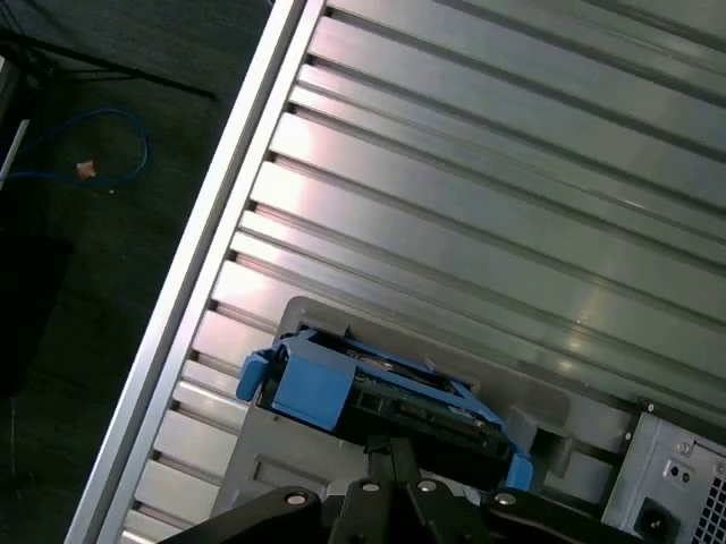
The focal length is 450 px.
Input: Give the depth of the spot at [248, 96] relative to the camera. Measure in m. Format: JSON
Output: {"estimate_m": 0.335}
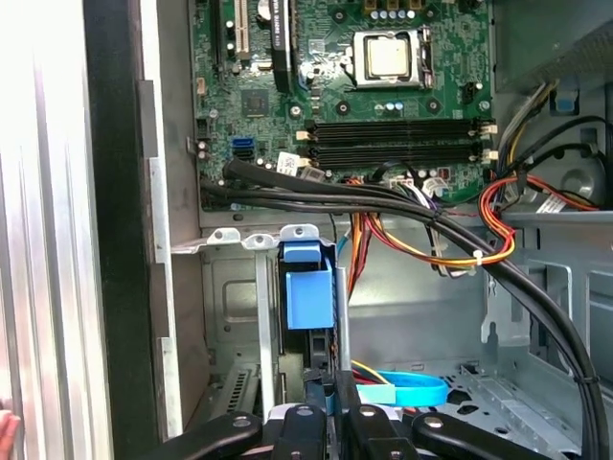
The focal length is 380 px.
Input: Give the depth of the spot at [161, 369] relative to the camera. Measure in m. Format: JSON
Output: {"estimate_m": 0.161}
